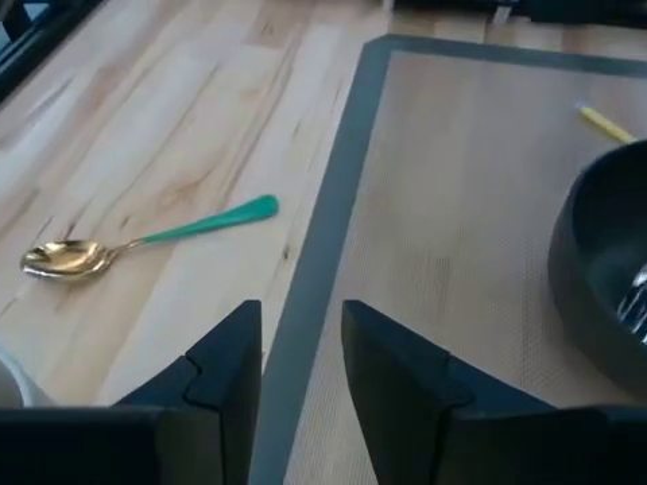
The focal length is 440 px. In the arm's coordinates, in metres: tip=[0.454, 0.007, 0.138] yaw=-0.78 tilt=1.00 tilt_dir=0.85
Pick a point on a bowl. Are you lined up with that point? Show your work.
Bowl: at (612, 249)
Going straight down, the gripper lands at: (313, 451)
Gap right in the picture ≈ 0.188 m
Gap up in the picture ≈ 0.106 m
Picture right, in the arm's axes = (cos(yaw), sin(yaw)) = (cos(-0.78), sin(-0.78)) = (0.711, -0.703)
Picture up, in the arm's axes = (-sin(yaw), cos(yaw)) = (0.703, 0.711)
Move = gap right * picture right + gap up * picture up = 0.188 * (0.711, -0.703) + 0.106 * (0.703, 0.711) = (0.208, -0.057) m
Target = tip + move = (0.454, 0.007) + (0.208, -0.057) = (0.662, -0.050) m
Distance to move = sqrt(0.208^2 + (-0.057)^2) = 0.216 m
Lined up (within 0.02 m)? 0.216 >= 0.02, so no
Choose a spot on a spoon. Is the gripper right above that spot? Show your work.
Spoon: at (144, 243)
Going straight down, the gripper lands at: (313, 451)
Gap right in the picture ≈ -0.106 m
Gap up in the picture ≈ 0.133 m
Picture right, in the arm's axes = (cos(yaw), sin(yaw)) = (cos(-0.78), sin(-0.78)) = (0.711, -0.703)
Picture up, in the arm's axes = (-sin(yaw), cos(yaw)) = (0.703, 0.711)
Move = gap right * picture right + gap up * picture up = -0.106 * (0.711, -0.703) + 0.133 * (0.703, 0.711) = (0.018, 0.169) m
Target = tip + move = (0.454, 0.007) + (0.018, 0.169) = (0.472, 0.176) m
Distance to move = sqrt(0.018^2 + 0.169^2) = 0.170 m
Lined up (within 0.02 m)? 0.170 >= 0.02, so no
